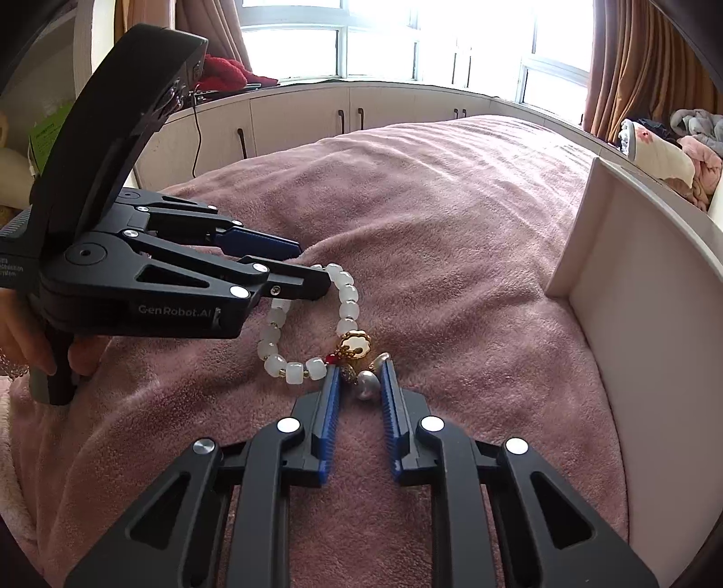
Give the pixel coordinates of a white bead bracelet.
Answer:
(312,326)

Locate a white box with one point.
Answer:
(601, 289)

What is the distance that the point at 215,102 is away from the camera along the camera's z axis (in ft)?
1.689

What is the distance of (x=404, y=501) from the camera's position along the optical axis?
0.082 meters

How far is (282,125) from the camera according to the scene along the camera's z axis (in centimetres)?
68.6

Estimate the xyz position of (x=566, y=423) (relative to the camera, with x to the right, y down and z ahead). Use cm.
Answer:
(9.5, 5.6, 9.3)

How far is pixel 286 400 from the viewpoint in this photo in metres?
0.111

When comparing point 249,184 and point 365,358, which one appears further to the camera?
point 249,184

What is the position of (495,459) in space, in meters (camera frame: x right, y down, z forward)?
(0.039, 0.046, 0.064)

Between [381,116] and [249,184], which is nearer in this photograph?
[249,184]

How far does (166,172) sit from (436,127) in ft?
2.165

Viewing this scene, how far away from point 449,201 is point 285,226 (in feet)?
0.426

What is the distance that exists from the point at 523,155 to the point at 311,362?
414 millimetres

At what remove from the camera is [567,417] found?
0.311 feet

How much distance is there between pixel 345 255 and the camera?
0.166 metres

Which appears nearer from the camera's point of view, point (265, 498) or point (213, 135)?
point (265, 498)

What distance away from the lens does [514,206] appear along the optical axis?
212 millimetres

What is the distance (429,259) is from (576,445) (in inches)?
5.27

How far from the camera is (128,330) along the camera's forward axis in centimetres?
6.6
